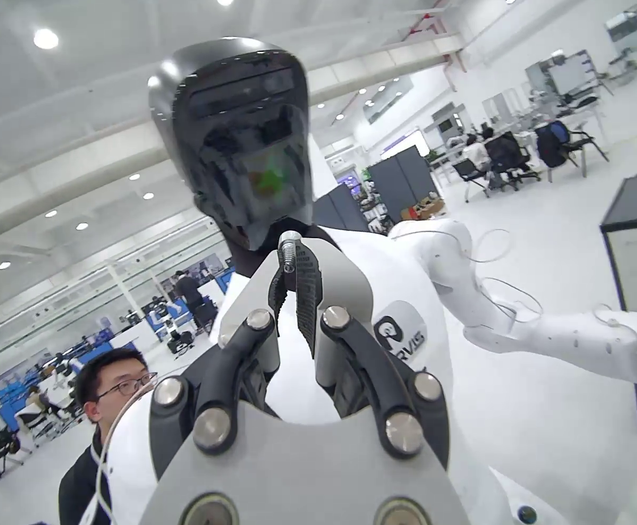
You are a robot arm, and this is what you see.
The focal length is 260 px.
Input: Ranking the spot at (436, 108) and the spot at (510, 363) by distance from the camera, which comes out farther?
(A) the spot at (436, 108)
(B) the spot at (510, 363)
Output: A
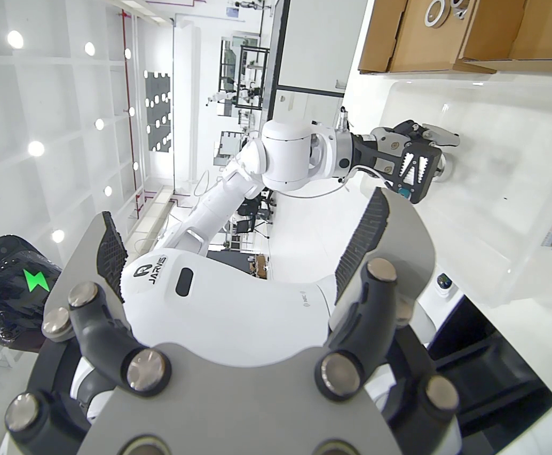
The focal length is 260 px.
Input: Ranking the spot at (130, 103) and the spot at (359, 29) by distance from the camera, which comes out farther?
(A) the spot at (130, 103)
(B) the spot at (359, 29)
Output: A
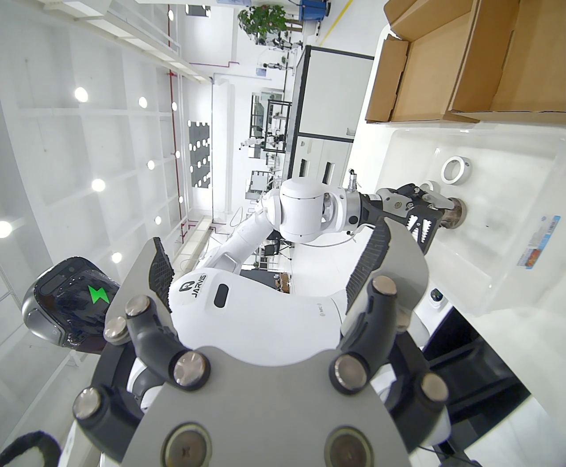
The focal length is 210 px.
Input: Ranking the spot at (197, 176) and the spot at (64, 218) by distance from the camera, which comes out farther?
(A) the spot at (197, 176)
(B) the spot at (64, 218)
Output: A
